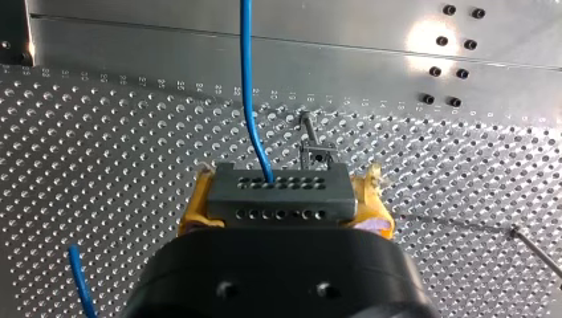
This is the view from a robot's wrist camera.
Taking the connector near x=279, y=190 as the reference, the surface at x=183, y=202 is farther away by 358 mm.
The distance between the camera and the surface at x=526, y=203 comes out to 484 mm.
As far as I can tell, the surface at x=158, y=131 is 443 mm from the camera.
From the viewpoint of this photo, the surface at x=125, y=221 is 484 mm away.
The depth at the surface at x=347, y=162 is 461 mm.
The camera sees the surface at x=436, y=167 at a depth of 464 mm.
